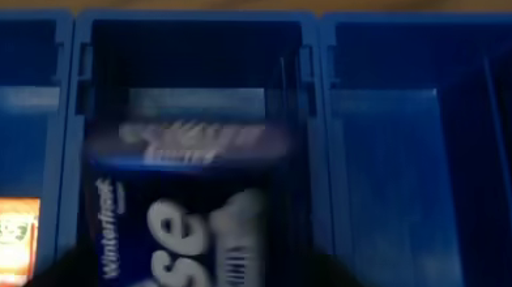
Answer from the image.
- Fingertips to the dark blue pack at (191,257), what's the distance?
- The fingertips are 1.1in from the dark blue pack at (191,257).
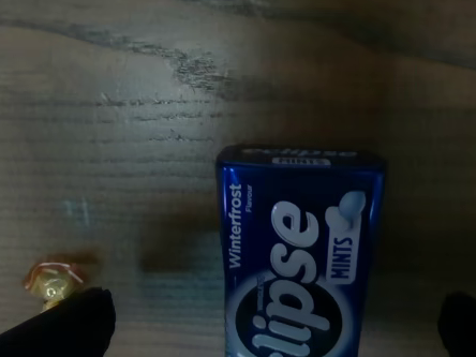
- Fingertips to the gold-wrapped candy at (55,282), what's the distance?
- The fingertips are 2.8in from the gold-wrapped candy at (55,282).
